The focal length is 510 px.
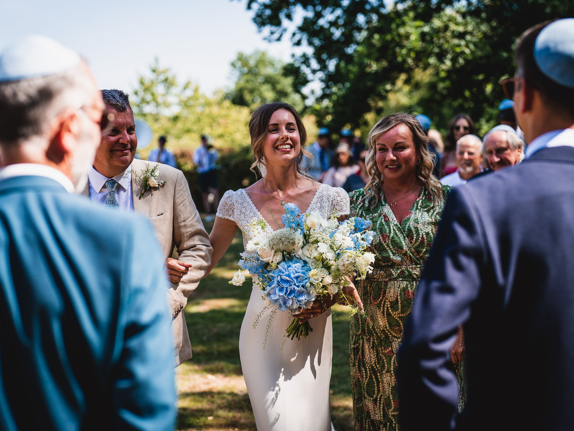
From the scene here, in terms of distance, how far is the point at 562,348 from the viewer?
145 cm

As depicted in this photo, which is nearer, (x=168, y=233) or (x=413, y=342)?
(x=413, y=342)

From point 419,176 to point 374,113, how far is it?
1273cm

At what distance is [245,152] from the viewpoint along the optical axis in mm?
21335

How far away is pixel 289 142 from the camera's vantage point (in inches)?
157

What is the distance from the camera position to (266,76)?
6634cm

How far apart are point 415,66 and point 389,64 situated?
2.23 feet

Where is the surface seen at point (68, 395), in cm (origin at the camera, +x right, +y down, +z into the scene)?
(-57, 47, 133)

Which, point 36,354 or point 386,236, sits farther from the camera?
point 386,236

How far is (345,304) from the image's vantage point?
3.53 meters

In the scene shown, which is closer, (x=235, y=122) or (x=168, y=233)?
(x=168, y=233)

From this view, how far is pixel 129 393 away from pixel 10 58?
3.11 feet

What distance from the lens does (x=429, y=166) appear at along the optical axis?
380cm

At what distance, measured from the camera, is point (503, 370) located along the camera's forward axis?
4.92 ft

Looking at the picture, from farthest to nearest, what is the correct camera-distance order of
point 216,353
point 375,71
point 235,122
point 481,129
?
point 235,122, point 481,129, point 375,71, point 216,353

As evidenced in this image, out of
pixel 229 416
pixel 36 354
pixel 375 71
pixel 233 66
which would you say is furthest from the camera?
pixel 233 66

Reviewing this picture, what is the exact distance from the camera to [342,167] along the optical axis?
31.7 ft

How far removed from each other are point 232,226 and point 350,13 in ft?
35.2

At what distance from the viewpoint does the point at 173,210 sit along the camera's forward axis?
140 inches

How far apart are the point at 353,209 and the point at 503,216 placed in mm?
2494

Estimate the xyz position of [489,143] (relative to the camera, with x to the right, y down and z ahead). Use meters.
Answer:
(1.81, -0.64, 4.59)

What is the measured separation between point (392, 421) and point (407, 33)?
1077 centimetres

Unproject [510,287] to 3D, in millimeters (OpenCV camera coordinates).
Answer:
(647, 208, 1493)
